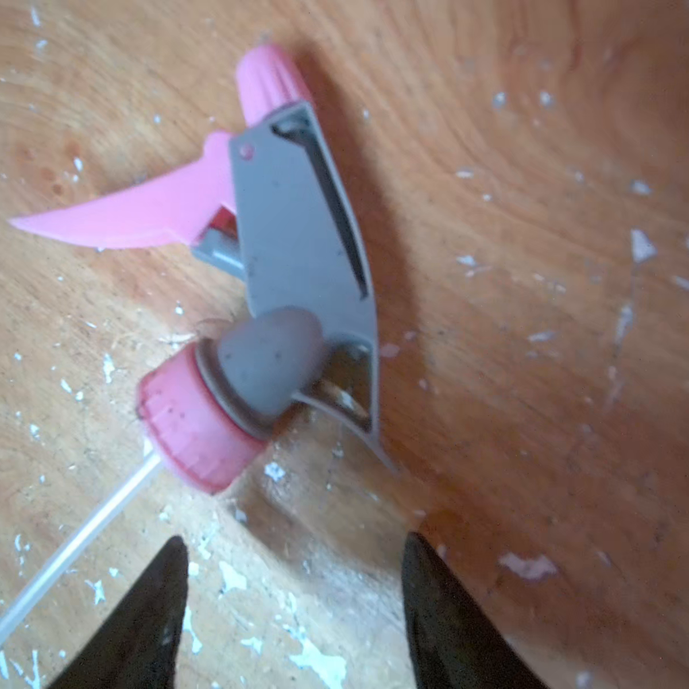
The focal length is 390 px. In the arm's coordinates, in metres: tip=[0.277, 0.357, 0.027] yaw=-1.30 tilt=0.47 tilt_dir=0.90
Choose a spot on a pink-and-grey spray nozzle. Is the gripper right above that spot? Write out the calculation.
Pink-and-grey spray nozzle: pixel (295, 256)
Spot straight below the gripper: (310, 531)
Error right in the picture ≈ -0.001 m
Error up in the picture ≈ 0.068 m
Picture right, in the arm's axes = (cos(yaw), sin(yaw)) = (cos(-1.30), sin(-1.30)) = (0.267, -0.964)
Picture up, in the arm's axes = (-sin(yaw), cos(yaw)) = (0.964, 0.267)
Move = error right × picture right + error up × picture up = -0.001 × (0.267, -0.964) + 0.068 × (0.964, 0.267) = (0.065, 0.019) m
New position = tip + move = (0.277, 0.357) + (0.065, 0.019) = (0.342, 0.376) m
Length of the move = √(0.065² + 0.019²) = 0.068 m
Lined up (within 0.02 m)? 0.068 ≥ 0.02, so no
